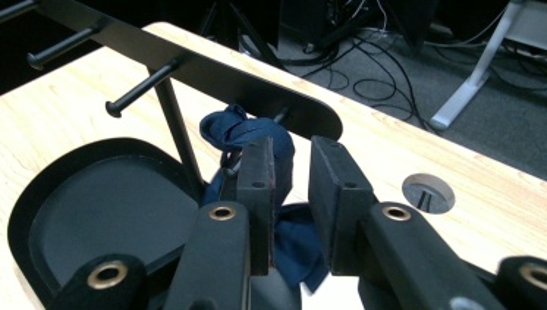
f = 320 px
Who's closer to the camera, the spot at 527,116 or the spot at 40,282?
The spot at 40,282 is closest.
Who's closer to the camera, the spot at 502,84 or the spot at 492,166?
The spot at 492,166 is closest.
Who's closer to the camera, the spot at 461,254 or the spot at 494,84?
The spot at 461,254 is closest.
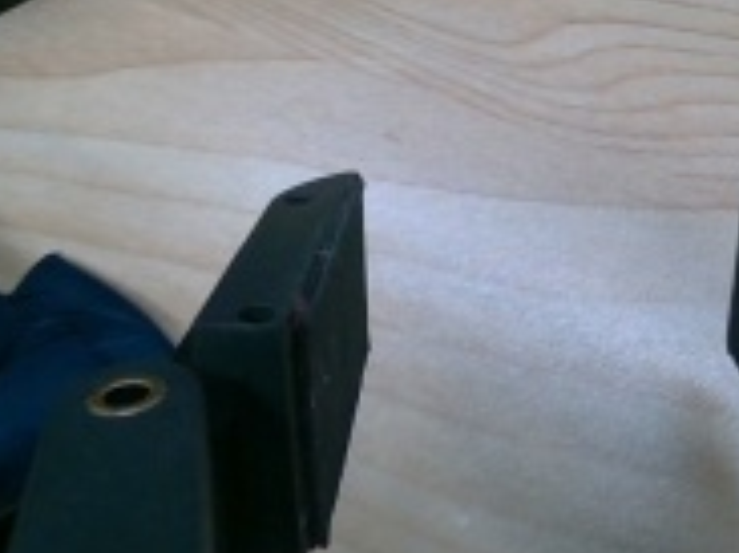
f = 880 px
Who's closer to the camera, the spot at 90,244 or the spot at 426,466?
The spot at 426,466 is closest.
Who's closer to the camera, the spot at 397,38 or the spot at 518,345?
The spot at 518,345 is closest.
